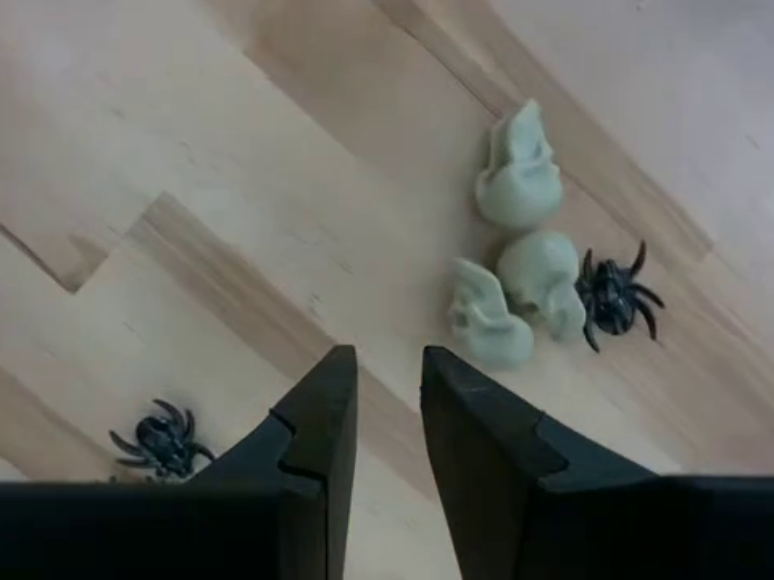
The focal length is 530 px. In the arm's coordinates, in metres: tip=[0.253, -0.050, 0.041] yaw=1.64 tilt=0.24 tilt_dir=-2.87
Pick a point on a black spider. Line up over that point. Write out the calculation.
Black spider: at (165, 451)
Where the gripper would land: (392, 330)
Error right in the picture ≈ -0.070 m
Error up in the picture ≈ -0.038 m
Picture right, in the arm's axes = (cos(yaw), sin(yaw)) = (cos(1.64), sin(1.64)) = (-0.069, 0.998)
Picture up, in the arm's axes = (-sin(yaw), cos(yaw)) = (-0.998, -0.069)
Move = error right * picture right + error up * picture up = -0.070 * (-0.069, 0.998) + (-0.038) * (-0.998, -0.069) = (0.043, -0.067) m
Goal = tip + move = (0.253, -0.050) + (0.043, -0.067) = (0.296, -0.117) m
Length of the move = sqrt(0.043^2 + (-0.067)^2) = 0.080 m
Lined up to begin with (within 0.02 m)? 0.080 >= 0.02, so no
